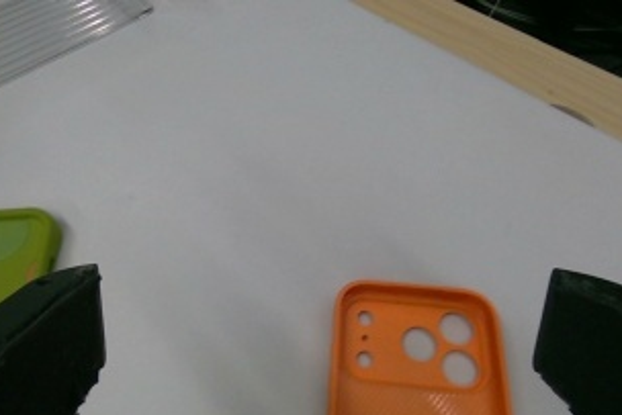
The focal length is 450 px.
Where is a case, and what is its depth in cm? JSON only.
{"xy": [422, 393], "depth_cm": 19.6}
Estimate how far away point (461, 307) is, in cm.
21.6
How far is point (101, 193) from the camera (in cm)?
26.1
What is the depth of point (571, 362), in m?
0.082
